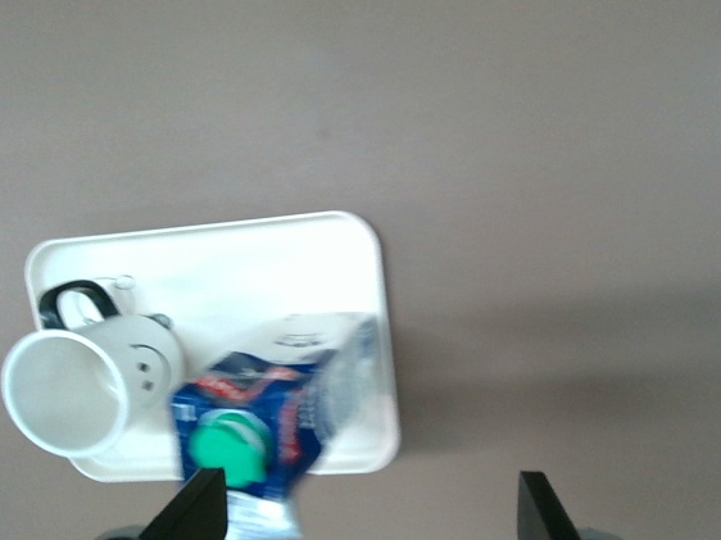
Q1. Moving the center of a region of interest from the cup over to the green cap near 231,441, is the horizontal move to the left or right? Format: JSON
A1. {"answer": "right"}

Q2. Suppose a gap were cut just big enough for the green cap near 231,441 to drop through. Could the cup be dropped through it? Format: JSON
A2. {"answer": "no"}

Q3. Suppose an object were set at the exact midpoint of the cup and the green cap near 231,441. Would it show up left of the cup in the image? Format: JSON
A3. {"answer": "no"}

